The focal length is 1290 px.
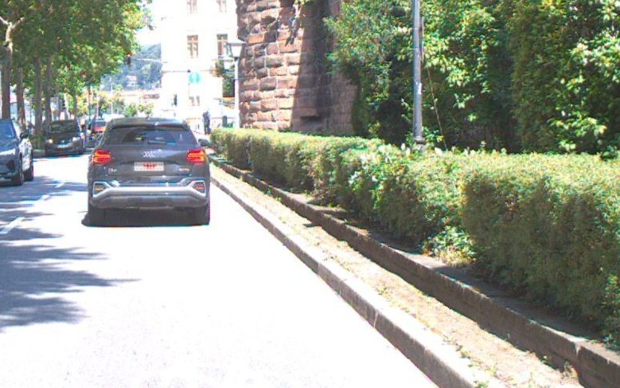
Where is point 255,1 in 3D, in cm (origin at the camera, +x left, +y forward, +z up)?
(222, 5225, 749)

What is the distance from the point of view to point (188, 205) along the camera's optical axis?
702 inches

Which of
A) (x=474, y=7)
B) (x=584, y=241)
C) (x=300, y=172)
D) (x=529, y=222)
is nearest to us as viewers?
(x=584, y=241)

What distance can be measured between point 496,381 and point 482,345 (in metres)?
1.12

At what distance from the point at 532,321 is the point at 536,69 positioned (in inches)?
490

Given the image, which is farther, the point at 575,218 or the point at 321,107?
the point at 321,107

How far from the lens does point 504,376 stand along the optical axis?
7.07 metres

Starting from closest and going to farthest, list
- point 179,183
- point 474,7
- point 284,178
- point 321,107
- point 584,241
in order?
point 584,241 < point 179,183 < point 284,178 < point 474,7 < point 321,107

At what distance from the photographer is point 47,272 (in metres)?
12.8

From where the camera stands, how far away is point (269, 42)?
51732 millimetres

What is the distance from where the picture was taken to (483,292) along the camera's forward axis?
891cm

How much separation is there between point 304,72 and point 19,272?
38696mm

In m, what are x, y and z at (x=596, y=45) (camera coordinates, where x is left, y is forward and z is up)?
(-3.97, 18.46, 1.99)

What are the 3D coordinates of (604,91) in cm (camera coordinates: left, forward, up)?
(-412, 1871, 139)

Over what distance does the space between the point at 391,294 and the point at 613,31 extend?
943 centimetres

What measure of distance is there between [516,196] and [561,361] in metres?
1.58

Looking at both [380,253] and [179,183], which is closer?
[380,253]

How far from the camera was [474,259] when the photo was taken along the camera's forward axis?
1053 centimetres

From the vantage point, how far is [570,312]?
25.4 feet

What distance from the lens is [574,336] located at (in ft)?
23.3

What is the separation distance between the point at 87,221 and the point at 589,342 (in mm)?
12929

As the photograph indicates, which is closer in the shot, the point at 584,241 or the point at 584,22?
the point at 584,241

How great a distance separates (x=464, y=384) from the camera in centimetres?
741
